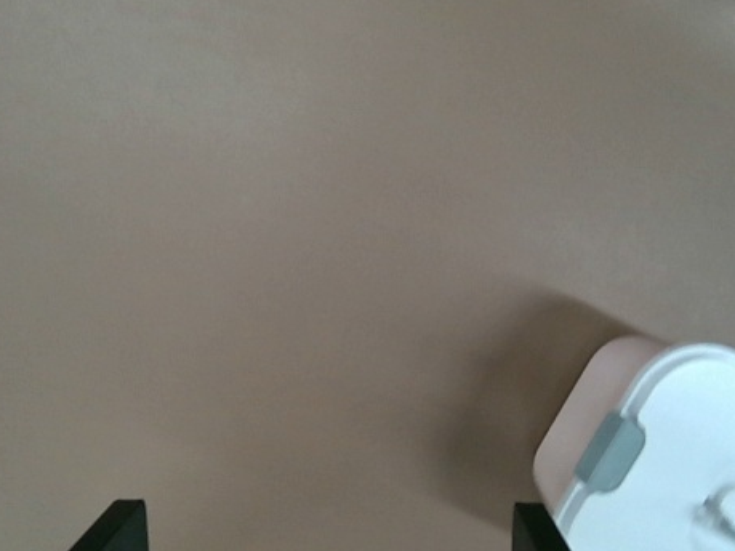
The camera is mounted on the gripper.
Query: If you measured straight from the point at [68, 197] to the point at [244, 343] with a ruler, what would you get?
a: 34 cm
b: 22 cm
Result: b: 22 cm
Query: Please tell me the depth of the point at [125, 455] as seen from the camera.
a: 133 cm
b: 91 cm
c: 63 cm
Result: c: 63 cm
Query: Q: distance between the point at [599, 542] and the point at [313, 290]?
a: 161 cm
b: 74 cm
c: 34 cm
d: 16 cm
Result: c: 34 cm
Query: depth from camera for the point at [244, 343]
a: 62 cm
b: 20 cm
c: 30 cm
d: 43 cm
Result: a: 62 cm
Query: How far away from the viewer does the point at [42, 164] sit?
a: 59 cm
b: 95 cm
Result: a: 59 cm
